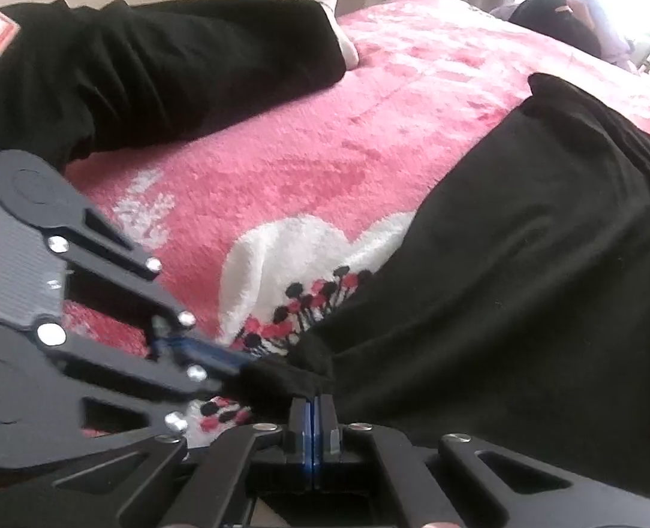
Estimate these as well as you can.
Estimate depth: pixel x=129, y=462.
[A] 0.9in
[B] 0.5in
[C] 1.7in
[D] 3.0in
D
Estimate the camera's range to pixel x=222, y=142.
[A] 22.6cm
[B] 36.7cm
B
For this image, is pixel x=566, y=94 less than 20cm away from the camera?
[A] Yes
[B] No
B
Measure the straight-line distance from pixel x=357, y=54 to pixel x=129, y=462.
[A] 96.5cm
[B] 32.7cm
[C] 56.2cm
C
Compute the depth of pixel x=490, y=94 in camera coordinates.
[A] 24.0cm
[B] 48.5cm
B
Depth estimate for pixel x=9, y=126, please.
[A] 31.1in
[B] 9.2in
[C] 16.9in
B
